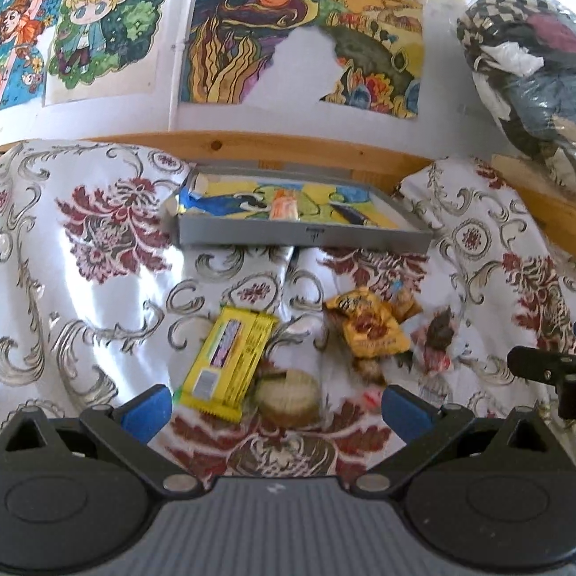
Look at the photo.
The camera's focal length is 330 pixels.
Would panning the wrist camera slightly left bring the bed cover at (52,283) nearer the image centre?
Answer: yes
Suppose someone pokes the bed cover at (52,283) so it slides left in the picture; does it go away from the centre or toward the centre of the frame?
Answer: away from the centre
